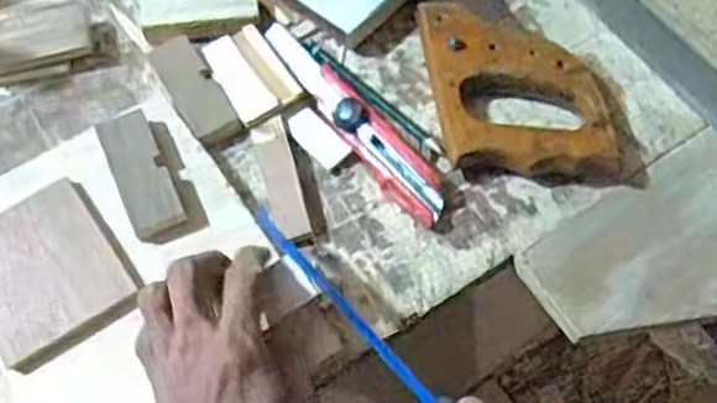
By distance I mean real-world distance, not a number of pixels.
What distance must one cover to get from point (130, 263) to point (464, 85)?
0.24m

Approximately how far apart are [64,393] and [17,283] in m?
0.07

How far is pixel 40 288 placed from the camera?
1.416 ft

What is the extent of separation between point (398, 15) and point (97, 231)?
0.27 meters

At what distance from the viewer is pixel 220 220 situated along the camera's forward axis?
45.9 centimetres

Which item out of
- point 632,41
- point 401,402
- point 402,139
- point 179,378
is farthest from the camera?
point 401,402

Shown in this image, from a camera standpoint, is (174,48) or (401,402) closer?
(174,48)

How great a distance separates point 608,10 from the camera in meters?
0.55

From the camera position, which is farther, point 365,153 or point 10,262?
point 365,153

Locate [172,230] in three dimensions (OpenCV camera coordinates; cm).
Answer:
(-11.1, 1.7, 45.0)

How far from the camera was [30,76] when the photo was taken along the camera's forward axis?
52.7 cm

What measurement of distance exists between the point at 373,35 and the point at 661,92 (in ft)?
0.68

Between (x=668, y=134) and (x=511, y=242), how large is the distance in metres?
0.14

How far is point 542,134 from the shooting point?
47.7 cm

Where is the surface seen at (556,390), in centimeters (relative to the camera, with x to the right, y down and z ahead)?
(32.6, 31.0, 123.5)

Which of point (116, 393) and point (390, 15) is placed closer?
point (116, 393)

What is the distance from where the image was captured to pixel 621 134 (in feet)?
1.68

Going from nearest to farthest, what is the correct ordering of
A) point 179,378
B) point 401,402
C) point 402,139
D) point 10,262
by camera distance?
point 179,378, point 10,262, point 402,139, point 401,402

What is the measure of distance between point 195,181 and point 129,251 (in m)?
0.06

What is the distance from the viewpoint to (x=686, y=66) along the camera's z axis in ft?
1.67

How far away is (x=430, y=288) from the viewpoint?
462 millimetres

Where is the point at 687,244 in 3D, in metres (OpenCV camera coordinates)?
(0.210, 0.027, 0.478)

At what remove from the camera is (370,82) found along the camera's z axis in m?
0.54
